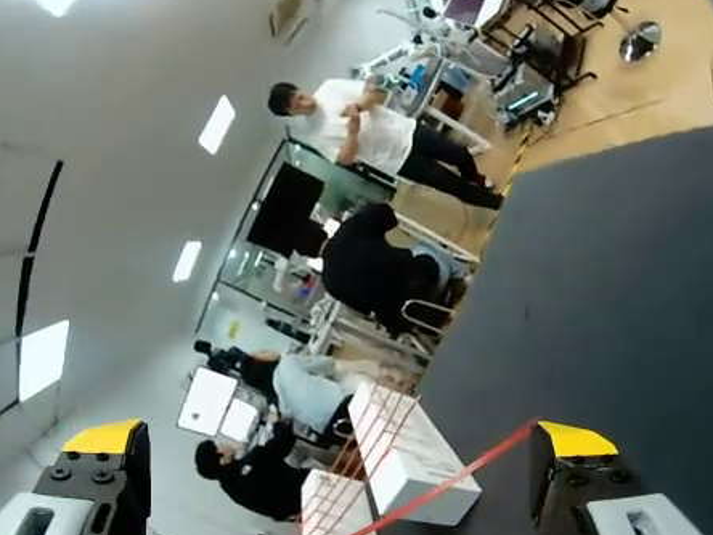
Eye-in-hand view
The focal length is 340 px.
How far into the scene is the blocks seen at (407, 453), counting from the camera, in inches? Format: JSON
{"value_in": 13.8}

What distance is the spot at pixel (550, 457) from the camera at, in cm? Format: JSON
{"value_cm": 6.9}

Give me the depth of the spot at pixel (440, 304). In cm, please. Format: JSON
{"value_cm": 155.8}

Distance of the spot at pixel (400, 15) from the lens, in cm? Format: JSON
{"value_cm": 224.7}

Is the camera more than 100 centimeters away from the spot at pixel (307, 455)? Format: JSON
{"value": true}

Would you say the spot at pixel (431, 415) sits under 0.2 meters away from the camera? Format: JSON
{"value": false}

